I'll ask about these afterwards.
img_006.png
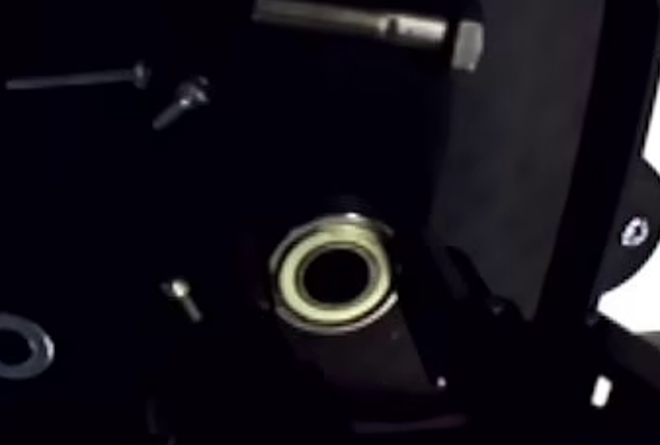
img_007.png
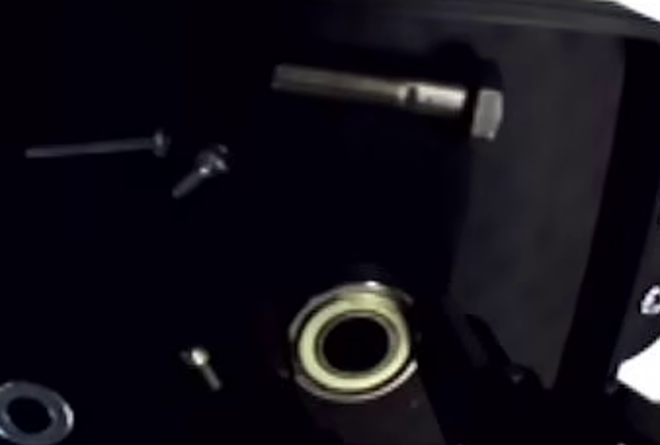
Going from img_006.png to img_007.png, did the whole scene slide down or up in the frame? down
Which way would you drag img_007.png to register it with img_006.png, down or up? up
